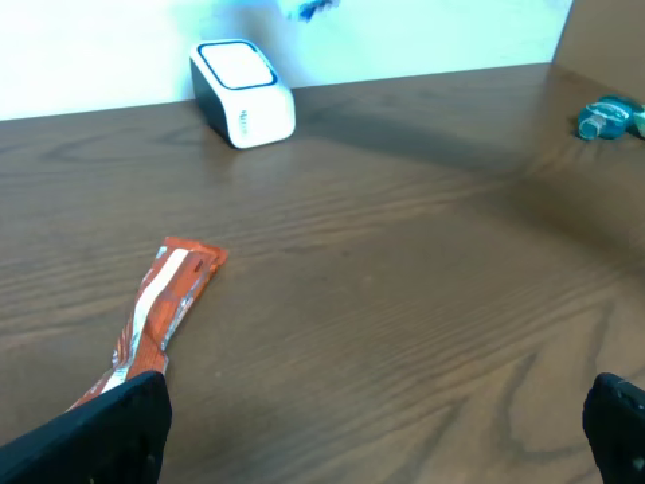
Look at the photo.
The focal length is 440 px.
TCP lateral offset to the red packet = Left by 0.15 metres
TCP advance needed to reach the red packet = 0.24 metres
